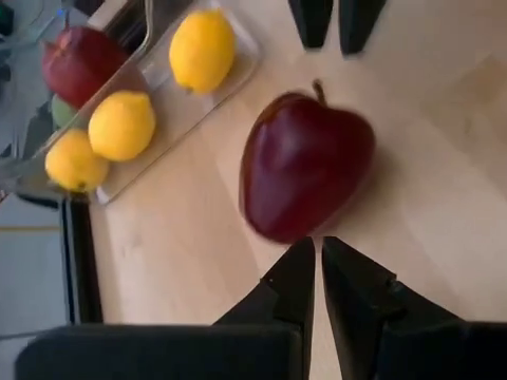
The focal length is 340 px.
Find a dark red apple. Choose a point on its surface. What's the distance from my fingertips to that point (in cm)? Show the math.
Where the fingertips would meet: pixel (323, 253), depth: about 11.0 cm
Dark red apple: pixel (312, 141), depth: about 16.4 cm
Forward = object depth - fingertip depth = 16.4 - 11.0 = 5.4 cm
Right of the fingertips: about 0.0 cm
Down from the fingertips: about -4.4 cm
Straight-line distance = sqrt(forward^2 + right^2 + down^2) = sqrt(5.4^2 + 0.0^2 + (-4.4)^2) = 7.0 cm
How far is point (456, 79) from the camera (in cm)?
19.9
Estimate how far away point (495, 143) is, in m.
0.178
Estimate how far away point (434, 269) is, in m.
0.175
